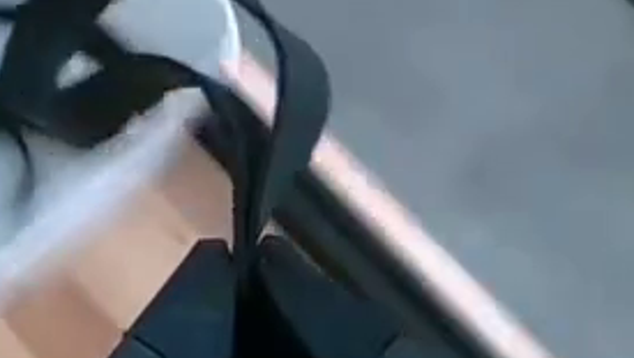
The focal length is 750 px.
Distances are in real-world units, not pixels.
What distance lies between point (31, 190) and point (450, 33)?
1.33 m

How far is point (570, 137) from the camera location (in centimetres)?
148.6

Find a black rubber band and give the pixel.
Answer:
[144, 31]

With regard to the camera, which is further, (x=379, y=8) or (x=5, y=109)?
(x=379, y=8)

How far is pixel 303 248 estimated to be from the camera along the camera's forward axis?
0.28m

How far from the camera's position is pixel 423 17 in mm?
1504

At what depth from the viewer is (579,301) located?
4.429 ft

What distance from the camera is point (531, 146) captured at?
1450 millimetres

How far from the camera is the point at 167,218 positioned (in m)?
0.27

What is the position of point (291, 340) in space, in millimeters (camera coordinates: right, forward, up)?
(-3, 77, -16)

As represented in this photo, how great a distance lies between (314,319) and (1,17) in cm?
24.2

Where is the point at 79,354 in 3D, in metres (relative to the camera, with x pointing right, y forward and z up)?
(-0.080, 0.245, -0.059)

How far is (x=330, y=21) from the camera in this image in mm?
1438

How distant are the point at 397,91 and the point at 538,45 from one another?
0.33 meters

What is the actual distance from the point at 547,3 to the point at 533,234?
515 mm

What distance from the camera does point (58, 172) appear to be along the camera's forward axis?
257mm

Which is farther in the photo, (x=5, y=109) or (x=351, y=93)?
(x=351, y=93)

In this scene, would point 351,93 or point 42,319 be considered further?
point 351,93
